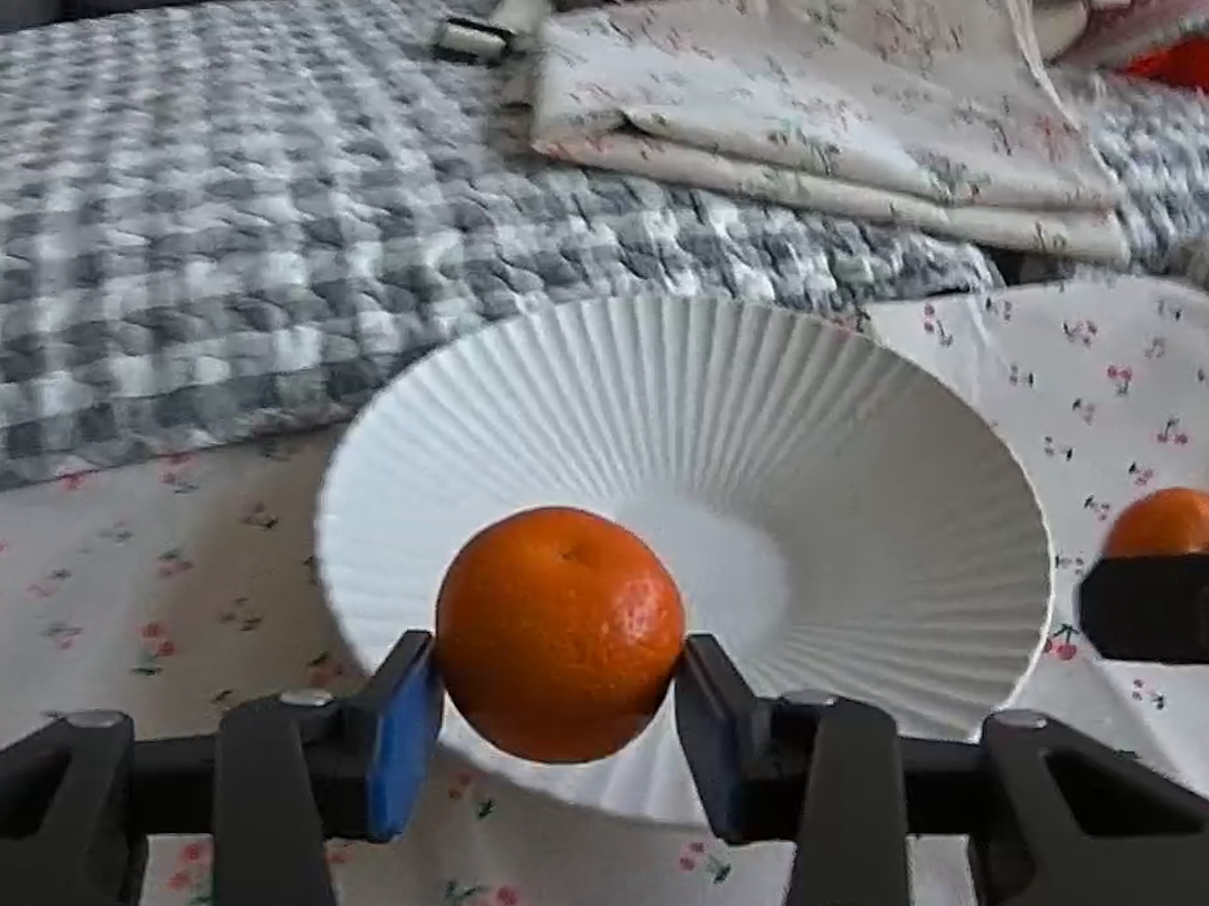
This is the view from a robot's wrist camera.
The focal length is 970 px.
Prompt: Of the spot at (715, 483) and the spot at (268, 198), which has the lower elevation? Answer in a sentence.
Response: Of the spot at (715, 483) and the spot at (268, 198), the spot at (715, 483) is lower.

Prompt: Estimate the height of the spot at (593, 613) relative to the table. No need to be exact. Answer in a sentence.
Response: Measured up from the table, the spot at (593, 613) is at 12 cm.

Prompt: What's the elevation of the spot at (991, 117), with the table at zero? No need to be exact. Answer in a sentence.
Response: The spot at (991, 117) is 5 cm above the table.

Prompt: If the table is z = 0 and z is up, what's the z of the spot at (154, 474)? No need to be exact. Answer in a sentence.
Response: The spot at (154, 474) is 0 cm above the table.

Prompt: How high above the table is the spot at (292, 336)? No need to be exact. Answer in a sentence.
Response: Relative to the table, the height of the spot at (292, 336) is 3 cm.

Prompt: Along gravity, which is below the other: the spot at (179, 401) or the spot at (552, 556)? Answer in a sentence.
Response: The one that's lower is the spot at (179, 401).

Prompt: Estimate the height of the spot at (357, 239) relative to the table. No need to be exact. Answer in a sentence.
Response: The spot at (357, 239) is 4 cm above the table.

